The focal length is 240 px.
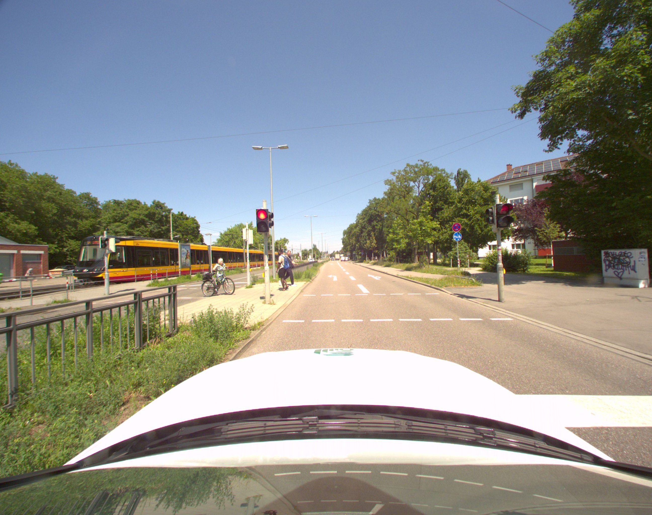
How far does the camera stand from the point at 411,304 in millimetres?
7554

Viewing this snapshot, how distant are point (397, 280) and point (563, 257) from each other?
41.9 feet

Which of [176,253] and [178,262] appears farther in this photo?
[176,253]

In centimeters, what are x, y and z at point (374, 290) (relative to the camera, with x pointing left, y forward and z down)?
(-197, 1102, 151)

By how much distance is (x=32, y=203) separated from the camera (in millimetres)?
45117

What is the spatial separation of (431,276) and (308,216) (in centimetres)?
2909

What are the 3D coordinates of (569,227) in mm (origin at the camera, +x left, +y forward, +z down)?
(-12331, 12615, -1476)

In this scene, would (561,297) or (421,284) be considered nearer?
(561,297)

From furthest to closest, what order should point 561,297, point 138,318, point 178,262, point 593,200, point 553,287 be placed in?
point 178,262
point 593,200
point 553,287
point 561,297
point 138,318

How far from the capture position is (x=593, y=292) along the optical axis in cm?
797

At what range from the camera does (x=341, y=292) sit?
10.4 metres

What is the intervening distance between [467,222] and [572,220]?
599 inches

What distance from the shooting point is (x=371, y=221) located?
63071 millimetres

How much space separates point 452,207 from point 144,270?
3332 centimetres

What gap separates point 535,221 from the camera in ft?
85.6

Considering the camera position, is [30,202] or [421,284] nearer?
[421,284]

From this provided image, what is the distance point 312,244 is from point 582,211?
33819 millimetres

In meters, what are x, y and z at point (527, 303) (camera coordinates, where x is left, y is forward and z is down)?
(-5.73, 7.10, 1.37)

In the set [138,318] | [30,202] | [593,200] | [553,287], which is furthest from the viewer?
[30,202]

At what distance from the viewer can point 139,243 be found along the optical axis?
719 inches

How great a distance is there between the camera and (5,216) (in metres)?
41.6

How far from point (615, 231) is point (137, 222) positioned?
228ft

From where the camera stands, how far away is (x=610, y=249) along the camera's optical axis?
10936 millimetres
